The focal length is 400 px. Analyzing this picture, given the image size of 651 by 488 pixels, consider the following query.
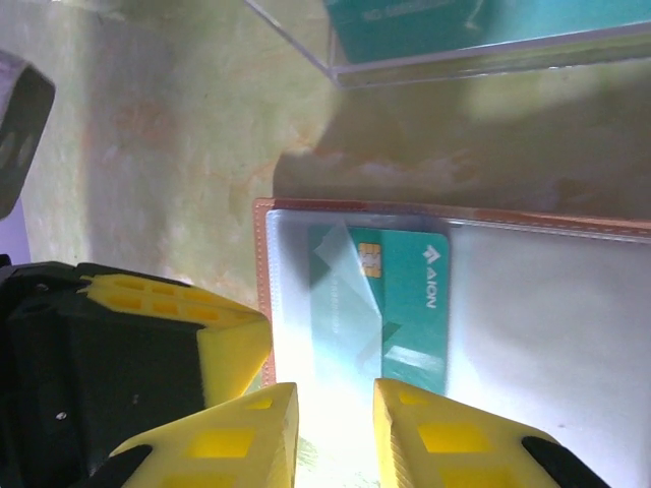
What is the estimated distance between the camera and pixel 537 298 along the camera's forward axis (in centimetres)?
10.6

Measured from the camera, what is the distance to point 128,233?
0.286 metres

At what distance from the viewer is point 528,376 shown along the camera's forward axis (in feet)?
0.368

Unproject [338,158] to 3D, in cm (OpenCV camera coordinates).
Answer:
(0.4, -3.2, 14.8)

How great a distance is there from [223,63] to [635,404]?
0.198m

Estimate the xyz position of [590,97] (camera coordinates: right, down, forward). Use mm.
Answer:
(63, -36, 94)

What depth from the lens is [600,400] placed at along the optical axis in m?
0.102

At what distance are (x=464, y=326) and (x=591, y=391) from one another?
0.035m

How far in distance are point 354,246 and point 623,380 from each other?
8.4 centimetres

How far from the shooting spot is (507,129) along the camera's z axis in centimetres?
10.8

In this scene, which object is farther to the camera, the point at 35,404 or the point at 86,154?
the point at 86,154

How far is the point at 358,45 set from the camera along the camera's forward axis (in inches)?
4.71

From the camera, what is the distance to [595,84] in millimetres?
93

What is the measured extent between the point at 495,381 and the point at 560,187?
0.059 m

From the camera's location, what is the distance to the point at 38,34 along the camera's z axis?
0.351 meters

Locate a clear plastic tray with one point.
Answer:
(458, 61)

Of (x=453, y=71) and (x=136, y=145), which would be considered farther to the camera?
(x=136, y=145)

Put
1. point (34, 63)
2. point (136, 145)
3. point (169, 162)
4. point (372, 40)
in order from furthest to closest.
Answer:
point (34, 63), point (136, 145), point (169, 162), point (372, 40)

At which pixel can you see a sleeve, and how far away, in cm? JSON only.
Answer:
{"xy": [346, 315], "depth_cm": 14.9}
